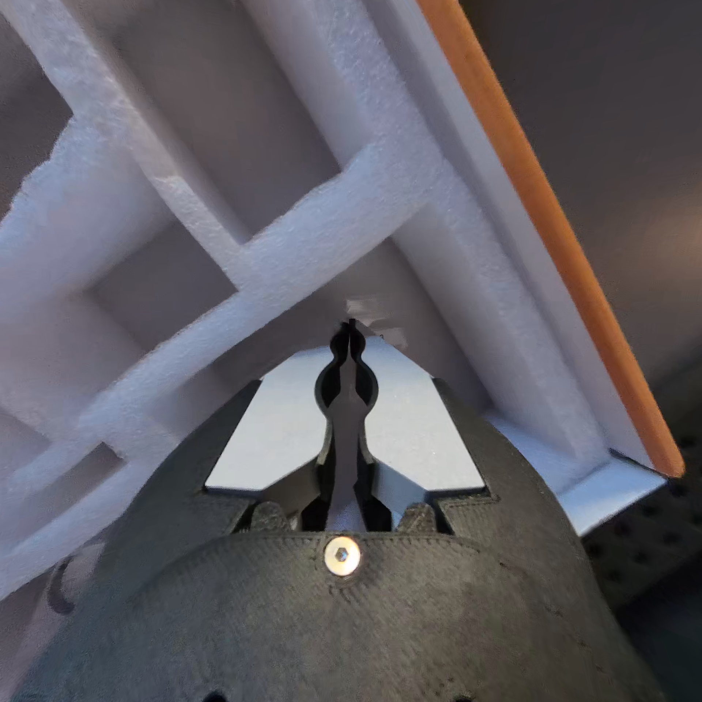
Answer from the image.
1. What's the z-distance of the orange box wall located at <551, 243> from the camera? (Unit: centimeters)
9.0 cm
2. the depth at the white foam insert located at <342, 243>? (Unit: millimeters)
97 mm
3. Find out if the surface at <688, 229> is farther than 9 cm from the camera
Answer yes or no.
yes
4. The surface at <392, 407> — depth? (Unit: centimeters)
8.5 cm
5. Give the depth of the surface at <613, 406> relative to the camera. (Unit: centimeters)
10.7 cm
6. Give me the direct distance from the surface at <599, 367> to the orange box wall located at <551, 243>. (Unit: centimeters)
4.8 cm
